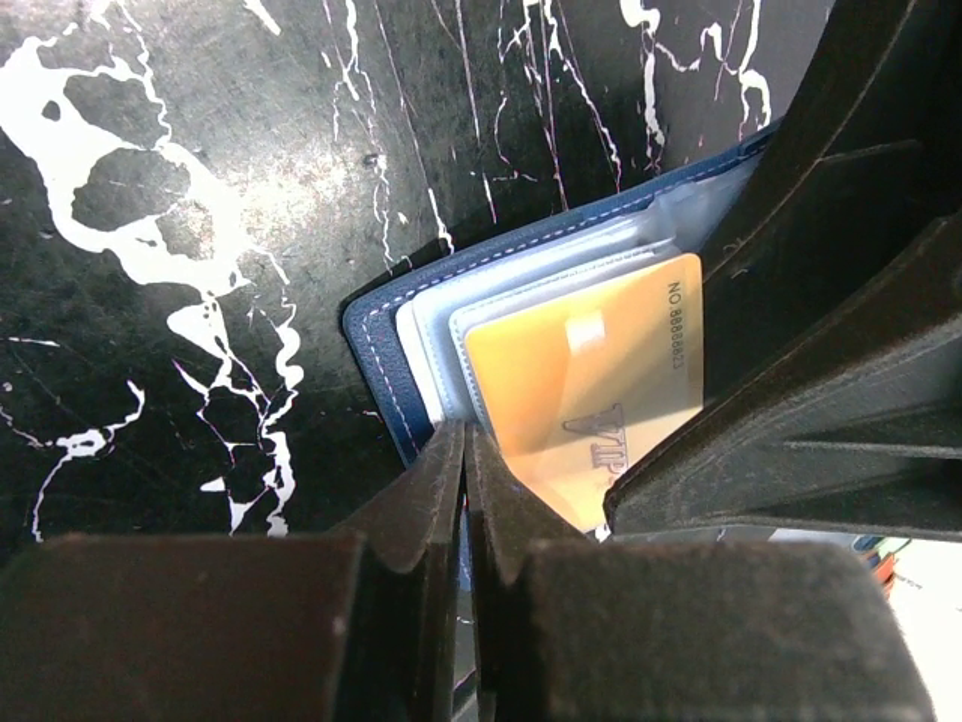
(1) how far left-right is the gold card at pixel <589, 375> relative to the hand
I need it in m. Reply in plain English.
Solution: The left/right gap between the gripper fingers and the gold card at pixel <589, 375> measures 0.030m right.
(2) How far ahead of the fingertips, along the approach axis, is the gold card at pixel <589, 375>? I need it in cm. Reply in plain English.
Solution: Depth-wise, along the approach, the gold card at pixel <589, 375> lies in front of the fingers by 0.6cm.
